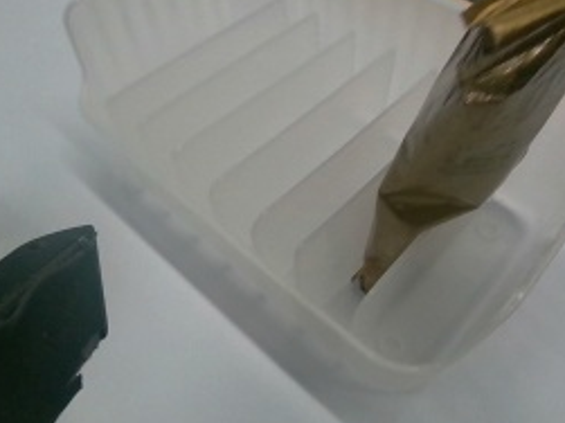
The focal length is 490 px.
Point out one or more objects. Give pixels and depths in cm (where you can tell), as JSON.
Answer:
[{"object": "clear tray", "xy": [163, 46]}, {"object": "gold pouch", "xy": [482, 113], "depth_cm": 11.9}]

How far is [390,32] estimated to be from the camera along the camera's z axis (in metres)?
0.26

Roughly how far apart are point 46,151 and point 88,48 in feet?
0.27

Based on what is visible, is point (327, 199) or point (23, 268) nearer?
point (23, 268)

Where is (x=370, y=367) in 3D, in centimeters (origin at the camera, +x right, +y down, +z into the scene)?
(3.3, 5.9, 18.2)

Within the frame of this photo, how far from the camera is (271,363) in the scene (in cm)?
22.1

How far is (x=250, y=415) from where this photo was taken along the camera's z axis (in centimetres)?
20.8

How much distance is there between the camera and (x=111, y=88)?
27.0 cm

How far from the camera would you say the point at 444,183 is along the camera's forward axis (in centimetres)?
15.3

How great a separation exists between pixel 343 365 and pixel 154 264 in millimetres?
108

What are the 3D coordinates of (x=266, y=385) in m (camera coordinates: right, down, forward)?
(-0.007, 0.077, 0.215)

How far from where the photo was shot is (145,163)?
9.08 inches

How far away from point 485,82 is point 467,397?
149mm

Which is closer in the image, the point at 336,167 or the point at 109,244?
the point at 336,167

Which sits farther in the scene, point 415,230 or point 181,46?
point 181,46

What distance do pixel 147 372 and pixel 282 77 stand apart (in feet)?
0.51

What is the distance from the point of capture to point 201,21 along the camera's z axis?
0.963 ft

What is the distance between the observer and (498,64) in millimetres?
104
